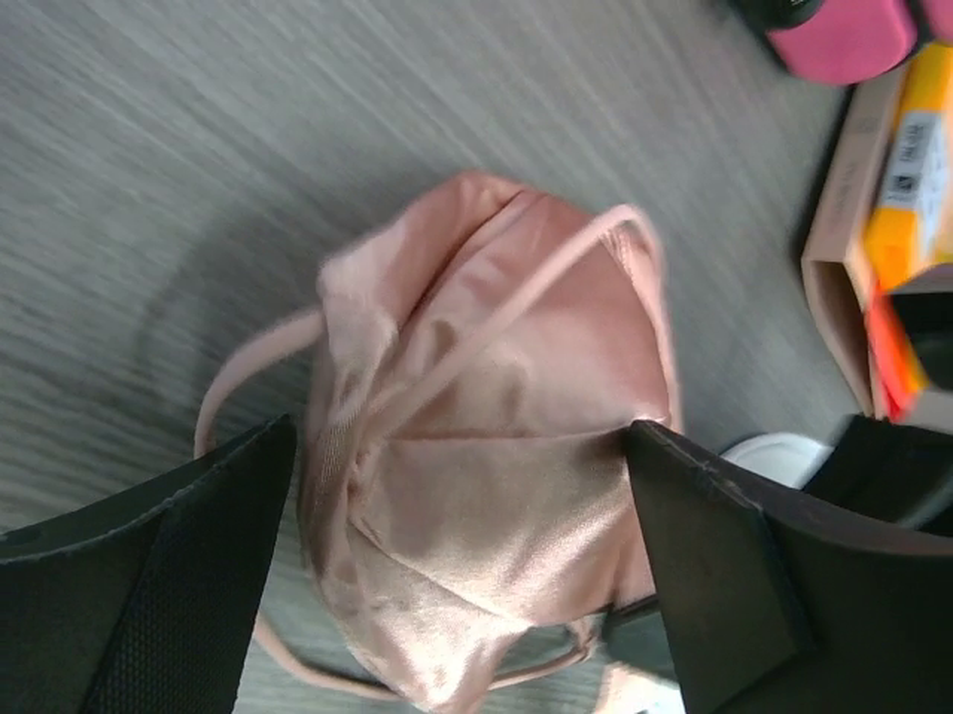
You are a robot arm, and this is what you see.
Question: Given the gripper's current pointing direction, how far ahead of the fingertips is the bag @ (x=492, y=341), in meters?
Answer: Approximately 0.008 meters

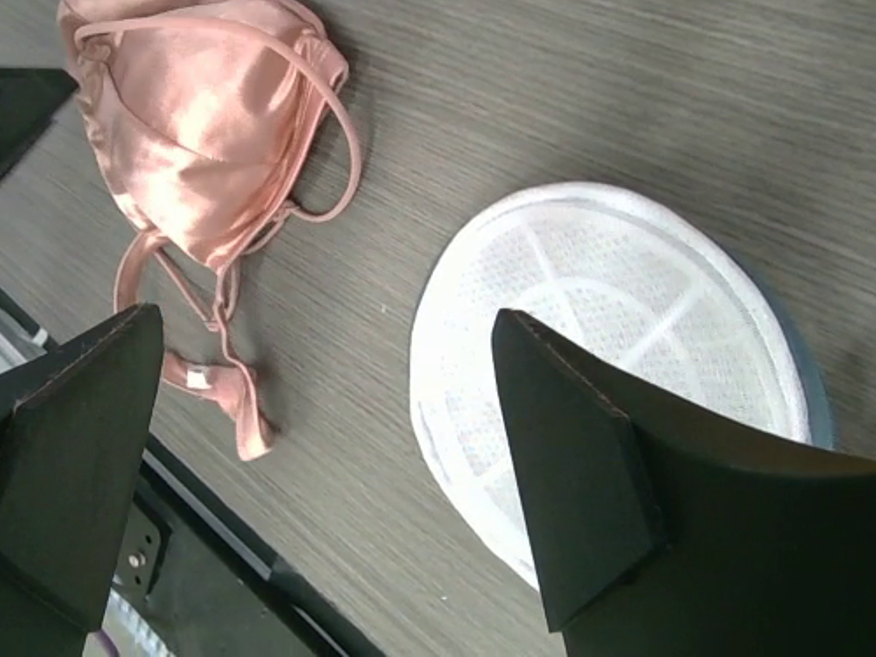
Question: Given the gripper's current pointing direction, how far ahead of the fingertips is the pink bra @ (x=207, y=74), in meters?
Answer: Approximately 0.183 meters

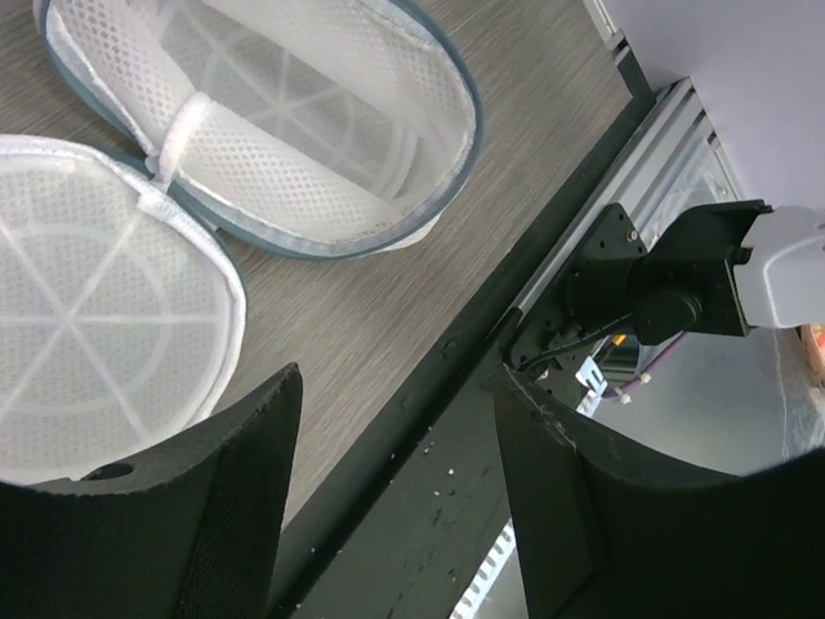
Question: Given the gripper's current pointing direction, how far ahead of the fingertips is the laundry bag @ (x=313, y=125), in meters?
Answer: Approximately 0.212 meters

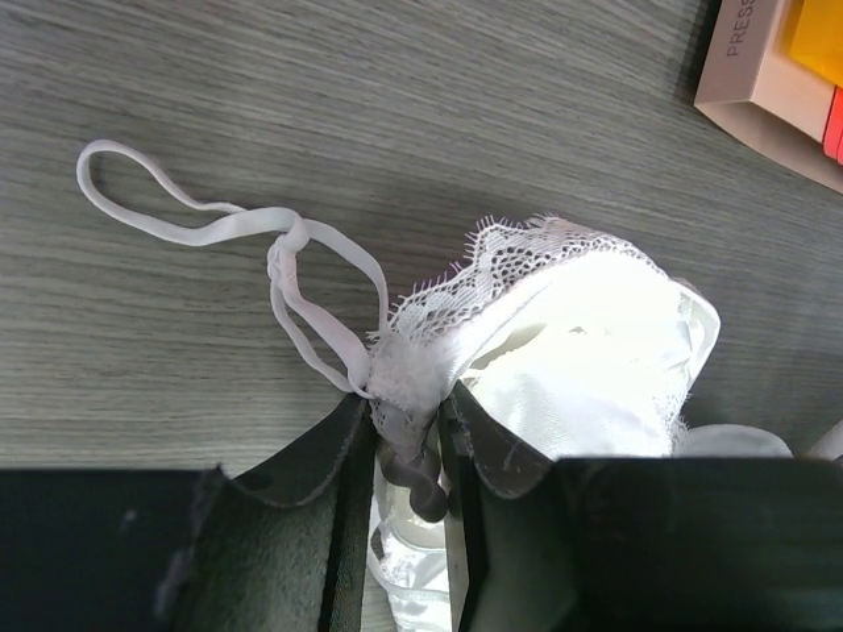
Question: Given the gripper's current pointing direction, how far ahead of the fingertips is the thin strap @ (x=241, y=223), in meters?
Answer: Approximately 0.039 meters

